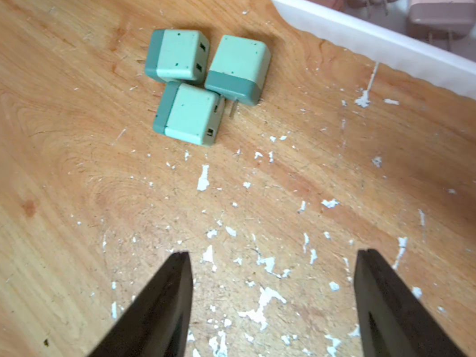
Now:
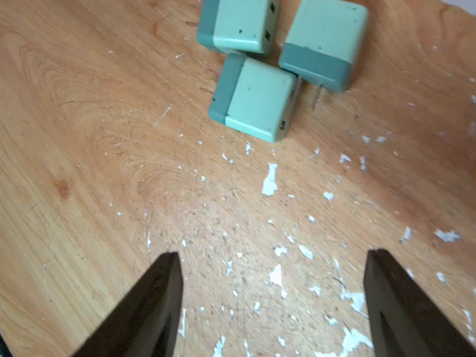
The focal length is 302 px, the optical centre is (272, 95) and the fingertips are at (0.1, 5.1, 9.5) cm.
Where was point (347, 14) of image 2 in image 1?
[251, 48]
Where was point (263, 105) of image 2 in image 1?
[193, 117]
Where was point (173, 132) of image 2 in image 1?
[127, 149]
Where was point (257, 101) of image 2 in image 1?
[188, 114]
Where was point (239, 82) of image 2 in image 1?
[175, 101]
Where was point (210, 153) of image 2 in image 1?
[157, 162]
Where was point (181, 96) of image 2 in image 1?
[134, 120]
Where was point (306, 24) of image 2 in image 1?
[223, 56]
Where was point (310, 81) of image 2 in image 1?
[229, 97]
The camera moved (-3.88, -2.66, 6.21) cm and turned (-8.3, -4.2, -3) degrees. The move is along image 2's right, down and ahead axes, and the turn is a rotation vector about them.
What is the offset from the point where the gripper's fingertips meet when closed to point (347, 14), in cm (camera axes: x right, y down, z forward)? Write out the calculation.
In image 1: (251, 48)
Lens distortion: small
Corrected for the turn = (251, 48) rotated by (8.3, 4.2, 3) degrees = (277, 1)
Shift in x = 277 - 347 = -70 px
Pixels from centre = 277 - 272 = 5 px
Depth = (focal length * move right - pixels from centre * move ahead) / shift = (302 * (-3.88) - 5 * 6.21) / (-70) = (-1171.76 - 31.05) / (-70) = -1202.81 / (-70) = 17.2 cm
Right of the camera: about 4.3 cm
Down from the camera: about -4.3 cm
From the fingertips = (right, down, depth) - fingertips = (4.3, -4.3, 17.2) - (0.1, 5.1, 9.5) = (4.2, -9.4, 7.7) cm
Between the fingers? no
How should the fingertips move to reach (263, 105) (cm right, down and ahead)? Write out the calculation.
In image 1: (193, 117)
Lens distortion: small
Corrected for the turn = (193, 117) rotated by (8.3, 4.2, 3) degrees = (216, 70)
Shift in x = 216 - 263 = -47 px
Pixels from centre = 216 - 272 = -56 px
Depth = (focal length * move right - pixels from centre * move ahead) / shift = (302 * (-3.88) - (-56) * 6.21) / (-47) = (-1171.76 - (-347.76)) / (-47) = -824 / (-47) = 17.5 cm
Right of the camera = (x - centre x) * depth / focal length = (263 - 272) * 17.5 / 302 = -0.5 cm
Down from the camera = (y - centre y) * depth / focal length = (105 - 95) * 17.5 / 302 = 0.6 cm
From the fingertips = (right, down, depth) - fingertips = (-0.5, 0.6, 17.5) - (0.1, 5.1, 9.5) = (-0.6, -4.5, 8.0) cm
Between the fingers? no
